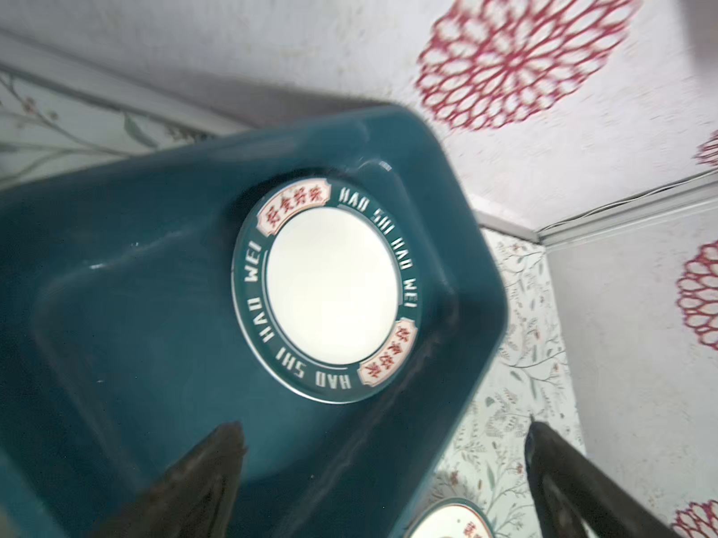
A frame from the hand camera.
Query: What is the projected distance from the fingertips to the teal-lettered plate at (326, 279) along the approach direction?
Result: roughly 0.172 m
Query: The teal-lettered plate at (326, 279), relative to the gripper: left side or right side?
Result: left
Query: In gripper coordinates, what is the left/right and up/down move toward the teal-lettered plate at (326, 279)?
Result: left by 0.048 m; down by 0.040 m
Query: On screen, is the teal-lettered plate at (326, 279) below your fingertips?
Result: no
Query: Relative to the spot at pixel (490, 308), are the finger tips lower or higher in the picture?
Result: lower
